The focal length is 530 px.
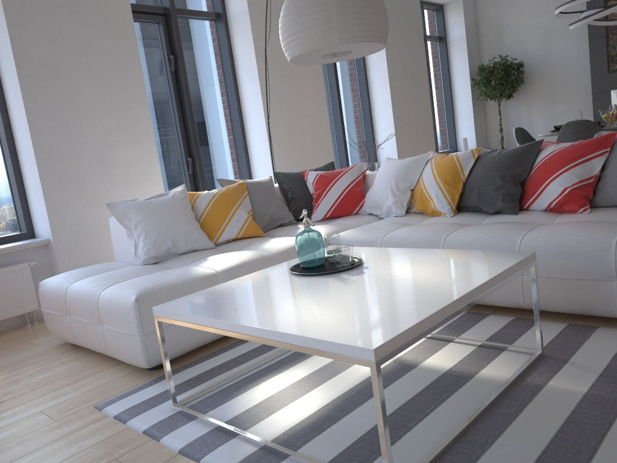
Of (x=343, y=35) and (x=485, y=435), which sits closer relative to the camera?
(x=485, y=435)

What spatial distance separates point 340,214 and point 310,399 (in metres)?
2.14

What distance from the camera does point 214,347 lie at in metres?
2.88

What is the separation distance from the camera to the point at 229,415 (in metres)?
2.05

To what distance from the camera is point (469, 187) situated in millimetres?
3383

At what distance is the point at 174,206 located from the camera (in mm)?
3423

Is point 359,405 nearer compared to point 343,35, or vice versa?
point 359,405

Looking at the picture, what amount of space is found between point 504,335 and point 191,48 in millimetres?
4295

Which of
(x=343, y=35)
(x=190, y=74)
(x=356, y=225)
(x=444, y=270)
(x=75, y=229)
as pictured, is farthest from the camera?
(x=190, y=74)

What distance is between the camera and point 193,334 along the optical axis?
269 centimetres

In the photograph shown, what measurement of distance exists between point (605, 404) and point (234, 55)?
16.0 ft

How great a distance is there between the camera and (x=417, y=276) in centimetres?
201

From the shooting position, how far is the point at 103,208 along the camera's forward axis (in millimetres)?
4257

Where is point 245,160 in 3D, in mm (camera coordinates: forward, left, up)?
(5742, 677, 761)

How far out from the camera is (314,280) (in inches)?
85.9

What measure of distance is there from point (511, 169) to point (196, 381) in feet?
7.09

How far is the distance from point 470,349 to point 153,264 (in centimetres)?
188

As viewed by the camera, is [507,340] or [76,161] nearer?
[507,340]

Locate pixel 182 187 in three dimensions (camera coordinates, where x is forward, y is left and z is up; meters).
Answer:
(3.63, 0.85, 0.30)

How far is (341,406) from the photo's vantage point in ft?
6.54

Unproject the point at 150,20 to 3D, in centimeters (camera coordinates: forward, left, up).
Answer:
(502, 149, 198)

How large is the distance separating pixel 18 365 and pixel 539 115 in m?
8.04

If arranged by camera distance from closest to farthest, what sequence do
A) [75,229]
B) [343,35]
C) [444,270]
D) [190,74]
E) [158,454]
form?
[158,454] → [444,270] → [343,35] → [75,229] → [190,74]
